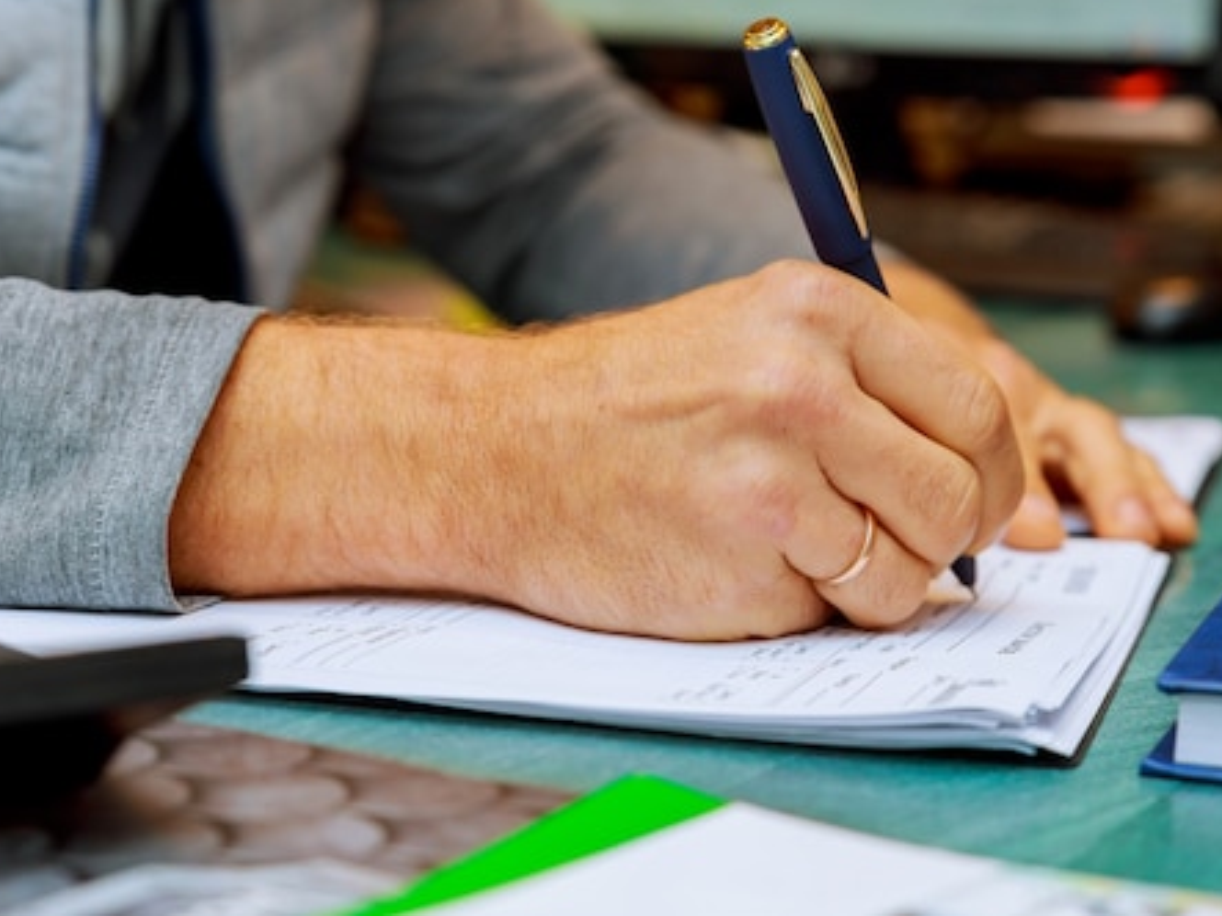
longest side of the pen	13.0 cm.
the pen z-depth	74.6 cm.
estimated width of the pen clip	0.4 cm.
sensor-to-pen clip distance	74.9 cm.
